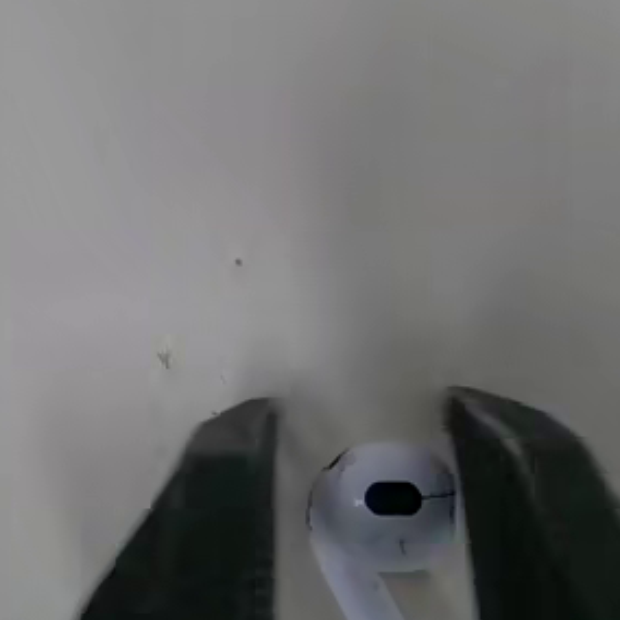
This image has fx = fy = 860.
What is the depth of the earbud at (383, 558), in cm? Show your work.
Physical size ≈ 1.5 cm
Edge pixels: (315, 558), (435, 558)
Size in the image = 435 - 315 = 120 px
Depth = focal length · physical size / size in the image = 860 · 1.5 / 120 = 10.8 cm
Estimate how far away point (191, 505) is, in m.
0.076
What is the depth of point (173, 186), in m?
0.102
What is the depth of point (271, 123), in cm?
9.9
